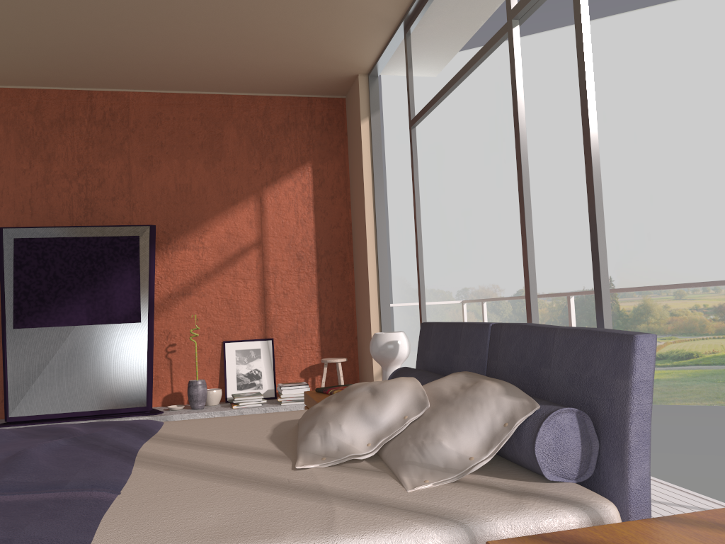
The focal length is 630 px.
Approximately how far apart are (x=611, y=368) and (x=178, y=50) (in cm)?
444

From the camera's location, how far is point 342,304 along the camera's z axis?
6048mm

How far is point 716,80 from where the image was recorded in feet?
63.3

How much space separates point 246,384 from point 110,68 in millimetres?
2959

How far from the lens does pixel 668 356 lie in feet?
64.4

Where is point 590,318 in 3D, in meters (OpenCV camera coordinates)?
(7.50, 1.53, 20.69)

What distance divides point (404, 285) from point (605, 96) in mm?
9481

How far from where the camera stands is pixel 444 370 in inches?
108

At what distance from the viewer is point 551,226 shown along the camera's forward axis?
21340 millimetres

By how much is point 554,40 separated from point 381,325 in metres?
19.2

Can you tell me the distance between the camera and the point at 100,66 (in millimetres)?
5210

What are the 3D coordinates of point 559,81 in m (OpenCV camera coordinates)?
(6.72, -6.50, 21.40)

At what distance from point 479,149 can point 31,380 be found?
64.3 feet

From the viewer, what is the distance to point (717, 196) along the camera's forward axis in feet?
62.9

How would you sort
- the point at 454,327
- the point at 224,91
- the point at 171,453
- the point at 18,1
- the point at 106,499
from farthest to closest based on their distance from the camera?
1. the point at 224,91
2. the point at 18,1
3. the point at 454,327
4. the point at 171,453
5. the point at 106,499

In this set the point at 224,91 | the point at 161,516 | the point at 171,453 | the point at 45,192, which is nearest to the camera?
the point at 161,516

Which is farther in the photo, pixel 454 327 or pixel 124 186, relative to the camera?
pixel 124 186

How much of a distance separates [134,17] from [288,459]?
3.64m

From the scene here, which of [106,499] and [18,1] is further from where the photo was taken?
[18,1]

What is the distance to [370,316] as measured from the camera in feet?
18.1

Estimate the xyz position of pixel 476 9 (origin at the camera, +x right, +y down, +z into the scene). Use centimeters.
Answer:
(83, -189, 454)

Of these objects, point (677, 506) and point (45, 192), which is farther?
point (45, 192)

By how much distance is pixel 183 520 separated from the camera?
144cm
